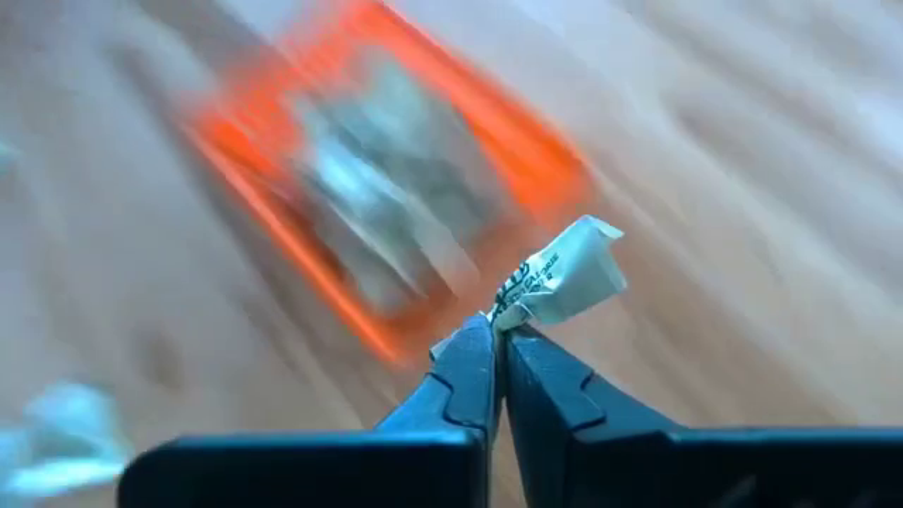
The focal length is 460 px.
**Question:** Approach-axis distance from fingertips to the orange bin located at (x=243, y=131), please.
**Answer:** About 17.4 cm, forward only.

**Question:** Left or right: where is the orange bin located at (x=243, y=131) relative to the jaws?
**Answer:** Left, I think.

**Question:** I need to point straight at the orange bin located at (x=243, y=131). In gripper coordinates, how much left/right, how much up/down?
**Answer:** You'd move 13.5 cm left and 3.1 cm up.

